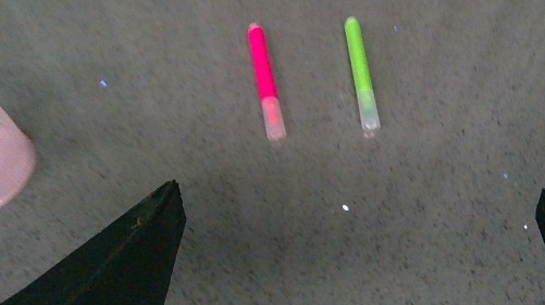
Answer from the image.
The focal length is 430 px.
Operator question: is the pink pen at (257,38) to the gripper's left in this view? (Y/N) Y.
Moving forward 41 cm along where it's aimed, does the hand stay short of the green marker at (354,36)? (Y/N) N.
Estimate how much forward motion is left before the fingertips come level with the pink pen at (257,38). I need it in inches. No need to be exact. 12 in.
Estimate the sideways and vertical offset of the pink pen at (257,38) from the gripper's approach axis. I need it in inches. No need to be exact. Left: 3 in, down: 3 in.
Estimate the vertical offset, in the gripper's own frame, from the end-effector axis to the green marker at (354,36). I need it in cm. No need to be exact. Down: 9 cm.
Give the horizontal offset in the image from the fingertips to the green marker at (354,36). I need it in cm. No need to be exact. Right: 3 cm.
